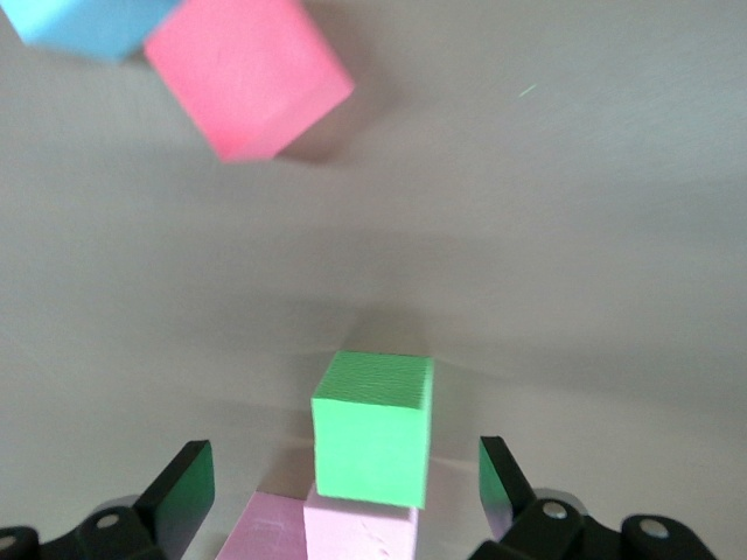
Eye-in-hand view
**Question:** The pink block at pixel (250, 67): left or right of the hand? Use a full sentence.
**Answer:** Horizontally, the pink block at pixel (250, 67) is offset from the gripper to the left.

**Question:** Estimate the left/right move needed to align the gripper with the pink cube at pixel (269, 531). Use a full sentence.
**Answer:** The left-right offset of the pink cube at pixel (269, 531) with respect to the end effector is 6.1 cm to the left.

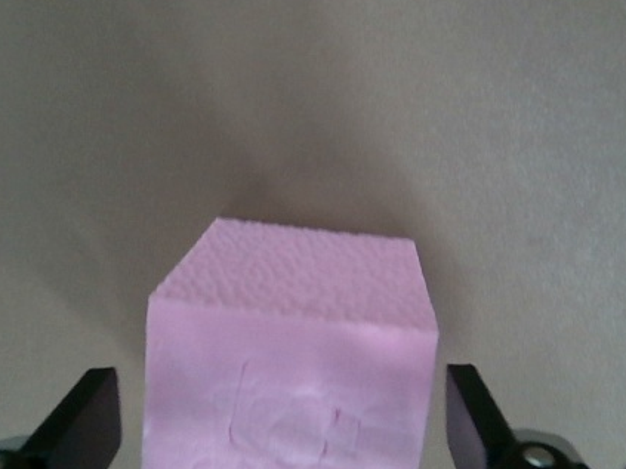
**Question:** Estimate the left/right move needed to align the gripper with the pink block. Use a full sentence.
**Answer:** The left-right offset of the pink block with respect to the end effector is 0.5 cm to the right.

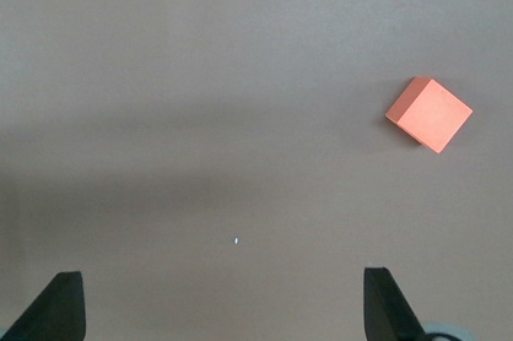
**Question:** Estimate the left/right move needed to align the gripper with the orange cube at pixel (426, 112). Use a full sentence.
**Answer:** The left-right offset of the orange cube at pixel (426, 112) with respect to the end effector is 20.4 cm to the right.

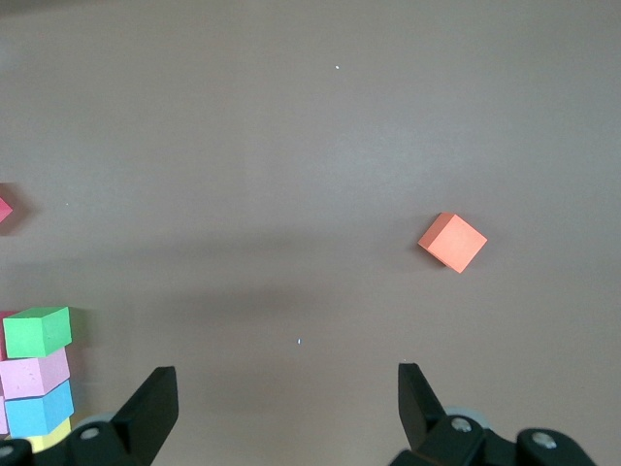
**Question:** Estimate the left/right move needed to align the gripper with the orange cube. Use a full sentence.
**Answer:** The left-right offset of the orange cube with respect to the end effector is 20.7 cm to the right.

